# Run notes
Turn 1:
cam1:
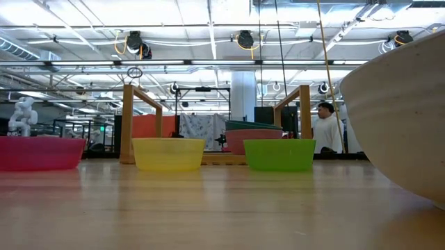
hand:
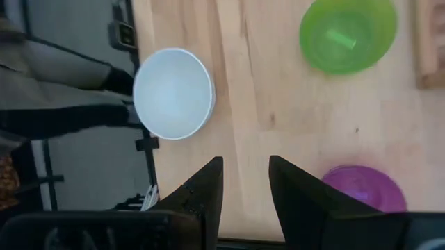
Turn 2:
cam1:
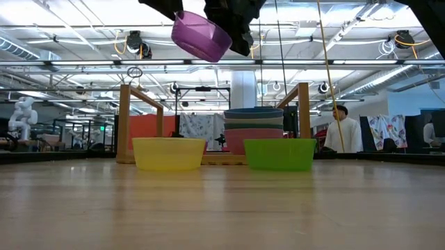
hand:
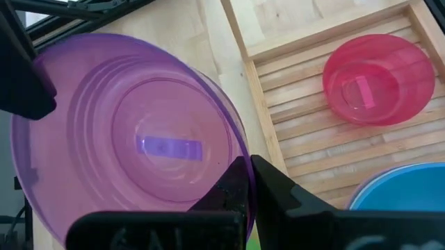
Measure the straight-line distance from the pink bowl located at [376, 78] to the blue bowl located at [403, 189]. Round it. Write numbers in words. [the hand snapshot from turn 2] Eighteen centimetres.
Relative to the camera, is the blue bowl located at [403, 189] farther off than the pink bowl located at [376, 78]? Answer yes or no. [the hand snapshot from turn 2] No.
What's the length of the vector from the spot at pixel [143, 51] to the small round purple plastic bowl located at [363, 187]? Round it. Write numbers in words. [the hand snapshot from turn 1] Forty-seven centimetres.
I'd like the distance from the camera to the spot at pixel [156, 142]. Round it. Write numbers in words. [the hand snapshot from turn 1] Forty-seven centimetres.
